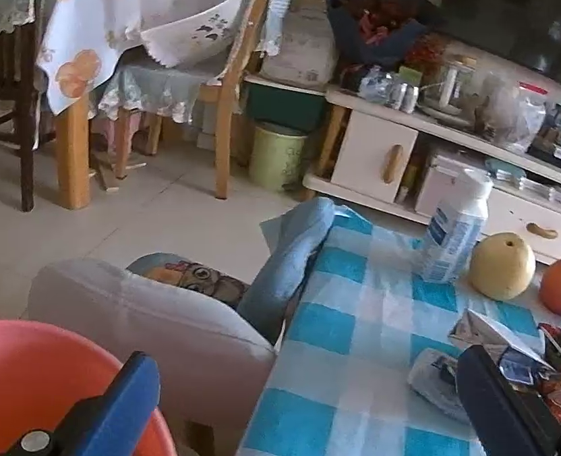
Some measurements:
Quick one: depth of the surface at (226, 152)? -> 1.444 meters
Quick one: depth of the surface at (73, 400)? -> 0.237 meters
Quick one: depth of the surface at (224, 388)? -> 0.327 meters
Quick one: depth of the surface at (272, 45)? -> 1.344 meters
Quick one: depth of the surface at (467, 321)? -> 0.299 meters
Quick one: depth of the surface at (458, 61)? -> 1.444 meters
